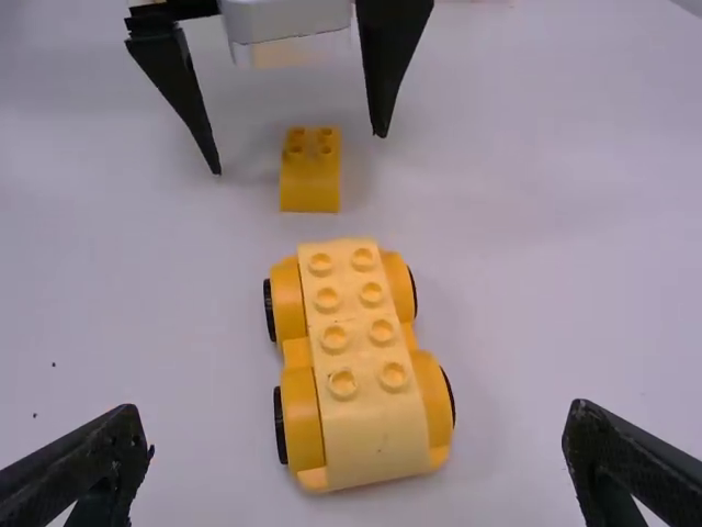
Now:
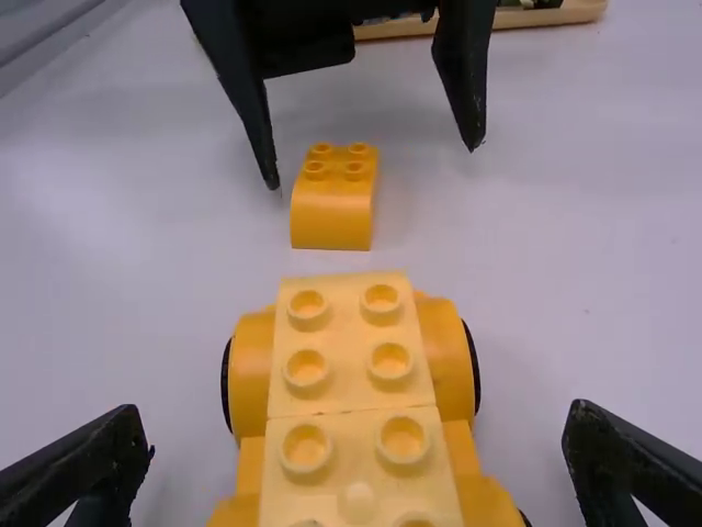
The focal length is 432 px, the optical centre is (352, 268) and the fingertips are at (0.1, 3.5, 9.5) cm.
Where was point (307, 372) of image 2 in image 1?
[327, 300]
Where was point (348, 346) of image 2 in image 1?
[348, 285]
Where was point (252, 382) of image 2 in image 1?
[289, 307]
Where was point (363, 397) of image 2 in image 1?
[359, 311]
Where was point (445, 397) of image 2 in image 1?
[400, 310]
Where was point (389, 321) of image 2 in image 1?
[368, 269]
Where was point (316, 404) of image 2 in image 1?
[334, 316]
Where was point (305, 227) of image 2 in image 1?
[291, 196]
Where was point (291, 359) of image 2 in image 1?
[318, 293]
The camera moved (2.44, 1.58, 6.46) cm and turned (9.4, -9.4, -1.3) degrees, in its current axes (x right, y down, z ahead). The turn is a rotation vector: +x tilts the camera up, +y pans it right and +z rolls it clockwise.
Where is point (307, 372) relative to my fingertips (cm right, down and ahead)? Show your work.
Same point in image 1: (327, 300)
Lens distortion: small
With the camera's turn undone = (327, 300) rotated by (-9.4, 9.4, 1.3) degrees = (397, 373)
Shift in x = 397 - 307 = 90 px
Pixels from centre = 397 - 352 = 45 px
Depth = (focal length * move right - pixels from centre * move ahead) / shift = (432 * 2.44 - 45 * 6.46) / 90 = (1054.08 - 290.7) / 90 = 763.38 / 90 = 8.5 cm
Right of the camera = (x - centre x) * depth / focal length = (307 - 352) * 8.5 / 432 = -0.9 cm
Down from the camera = (y - centre y) * depth / focal length = (372 - 268) * 8.5 / 432 = 2.0 cm
From the fingertips = (right, down, depth) - fingertips = (-0.9, 2.0, 8.5) - (0.1, 3.5, 9.5) = (-1.0, -1.5, -1.0) cm
If I closed now, would that point be between the fingertips? maybe
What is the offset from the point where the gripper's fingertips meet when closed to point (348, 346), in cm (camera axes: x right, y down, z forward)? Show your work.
Same point in image 1: (348, 285)
Lens distortion: small
With the camera's turn undone = (348, 285) rotated by (-9.4, 9.4, 1.3) degrees = (419, 359)
Shift in x = 419 - 348 = 71 px
Pixels from centre = 419 - 352 = 67 px
Depth = (focal length * move right - pixels from centre * move ahead) / shift = (432 * 2.44 - 67 * 6.46) / 71 = (1054.08 - 432.82) / 71 = 621.26 / 71 = 8.8 cm
Right of the camera = (x - centre x) * depth / focal length = (348 - 352) * 8.8 / 432 = -0.1 cm
Down from the camera = (y - centre y) * depth / focal length = (346 - 268) * 8.8 / 432 = 1.6 cm
From the fingertips = (right, down, depth) - fingertips = (-0.1, 1.6, 8.8) - (0.1, 3.5, 9.5) = (-0.2, -1.9, -0.7) cm
If I closed now, would that point be between the fingertips? no
